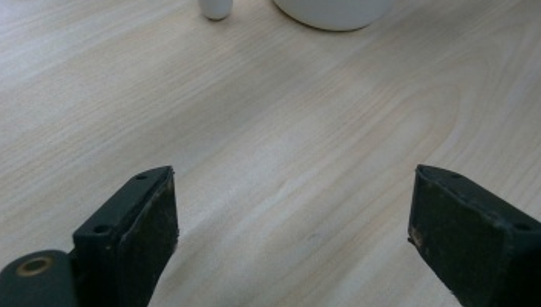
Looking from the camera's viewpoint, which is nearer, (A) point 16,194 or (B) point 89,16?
(A) point 16,194

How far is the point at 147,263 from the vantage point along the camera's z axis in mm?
74

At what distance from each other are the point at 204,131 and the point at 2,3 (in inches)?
5.01

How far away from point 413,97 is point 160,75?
4.72 inches

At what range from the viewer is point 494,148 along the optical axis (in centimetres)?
15.1

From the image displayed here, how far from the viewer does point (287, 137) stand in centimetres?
14.3

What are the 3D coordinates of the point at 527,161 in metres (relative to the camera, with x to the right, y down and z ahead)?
(0.116, 0.004, 0.149)

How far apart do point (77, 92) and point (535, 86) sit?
0.734 ft

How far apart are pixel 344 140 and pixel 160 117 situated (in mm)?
79

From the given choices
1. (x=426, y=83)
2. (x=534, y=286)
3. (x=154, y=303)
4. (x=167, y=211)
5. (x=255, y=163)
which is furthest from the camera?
(x=426, y=83)

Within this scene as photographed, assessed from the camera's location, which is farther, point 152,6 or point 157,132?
point 152,6

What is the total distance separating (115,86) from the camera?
147mm

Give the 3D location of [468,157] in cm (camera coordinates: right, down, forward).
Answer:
(8.7, 0.2, 14.7)

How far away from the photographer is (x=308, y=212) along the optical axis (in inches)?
4.99

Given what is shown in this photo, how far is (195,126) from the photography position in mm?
141

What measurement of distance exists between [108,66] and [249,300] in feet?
0.390

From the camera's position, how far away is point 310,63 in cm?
16.5

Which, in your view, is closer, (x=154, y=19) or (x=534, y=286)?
(x=534, y=286)

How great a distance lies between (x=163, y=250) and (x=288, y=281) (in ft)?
0.163

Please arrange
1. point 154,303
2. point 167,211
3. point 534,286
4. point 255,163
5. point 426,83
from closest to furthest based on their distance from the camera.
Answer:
point 534,286
point 167,211
point 154,303
point 255,163
point 426,83

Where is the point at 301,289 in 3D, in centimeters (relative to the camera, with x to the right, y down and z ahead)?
(1.1, 4.6, 11.3)

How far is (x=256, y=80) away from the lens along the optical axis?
157 millimetres

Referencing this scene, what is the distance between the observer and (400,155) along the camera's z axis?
0.143 metres
